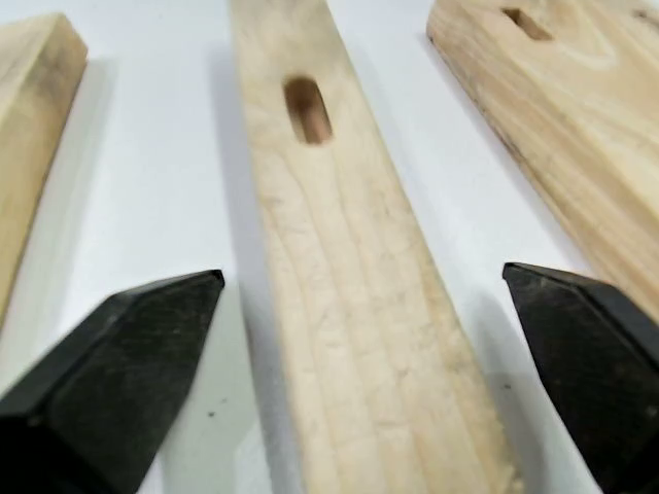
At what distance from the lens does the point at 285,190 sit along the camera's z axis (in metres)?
0.089

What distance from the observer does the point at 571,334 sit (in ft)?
0.219

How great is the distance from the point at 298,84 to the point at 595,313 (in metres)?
0.109

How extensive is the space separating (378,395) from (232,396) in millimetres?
45

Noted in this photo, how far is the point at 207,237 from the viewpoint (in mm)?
116

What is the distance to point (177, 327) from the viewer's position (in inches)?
2.85

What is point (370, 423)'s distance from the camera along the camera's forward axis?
6.5cm

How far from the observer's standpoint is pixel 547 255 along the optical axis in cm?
11.8

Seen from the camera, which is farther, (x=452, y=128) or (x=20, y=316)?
(x=452, y=128)

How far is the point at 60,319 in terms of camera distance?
0.319ft

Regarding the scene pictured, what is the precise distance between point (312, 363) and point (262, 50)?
111mm

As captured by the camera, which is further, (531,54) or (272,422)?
(531,54)

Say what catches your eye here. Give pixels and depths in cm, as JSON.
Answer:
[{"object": "inner leg", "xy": [340, 308], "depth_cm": 8.0}]

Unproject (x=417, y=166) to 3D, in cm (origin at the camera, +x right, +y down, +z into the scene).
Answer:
(3.4, -4.4, 14.1)

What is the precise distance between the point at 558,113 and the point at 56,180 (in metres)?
0.198

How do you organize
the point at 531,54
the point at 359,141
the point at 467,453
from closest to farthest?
the point at 467,453 < the point at 359,141 < the point at 531,54

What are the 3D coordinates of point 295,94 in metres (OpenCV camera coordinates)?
(-0.017, -0.059, 0.109)

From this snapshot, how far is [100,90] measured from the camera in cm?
15.6
